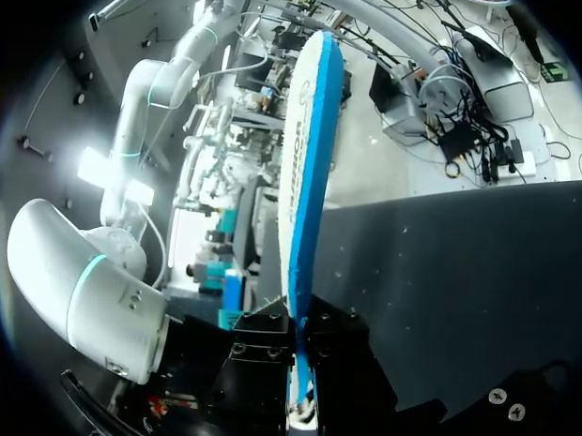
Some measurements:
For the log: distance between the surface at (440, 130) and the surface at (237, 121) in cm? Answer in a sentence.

The surface at (440, 130) and the surface at (237, 121) sit about 196 centimetres from each other.

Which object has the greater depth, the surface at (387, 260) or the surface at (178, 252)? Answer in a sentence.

For the surface at (387, 260) versus the surface at (178, 252), the deeper object is the surface at (178, 252).

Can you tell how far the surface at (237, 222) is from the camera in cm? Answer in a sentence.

As far as I can tell, the surface at (237, 222) is 234 centimetres from the camera.

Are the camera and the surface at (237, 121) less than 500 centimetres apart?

Yep

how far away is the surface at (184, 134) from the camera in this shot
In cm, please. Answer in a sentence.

The distance between the lens and the surface at (184, 134) is 395 centimetres.

